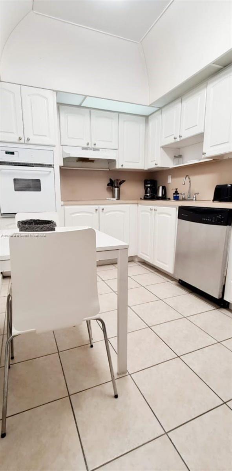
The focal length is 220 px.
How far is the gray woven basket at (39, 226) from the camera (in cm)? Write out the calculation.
Opposite edges: (17, 225), (56, 225)
True size ≈ 21.4 cm
Size in the image = 56 - 17 = 39 px
Distance = focal length · true size / size in the image = 220 · 21.4 / 39 = 120.7 cm
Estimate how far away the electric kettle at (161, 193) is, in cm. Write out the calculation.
Opposite edges: (161, 185), (161, 199)
True size ≈ 22.3 cm
Size in the image = 199 - 185 = 14 px
Distance = focal length · true size / size in the image = 220 · 22.3 / 14 = 350.4 cm
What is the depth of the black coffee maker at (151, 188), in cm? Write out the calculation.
Opposite edges: (150, 179), (150, 199)
True size ≈ 33.3 cm
Size in the image = 199 - 179 = 20 px
Distance = focal length · true size / size in the image = 220 · 33.3 / 20 = 366.3 cm
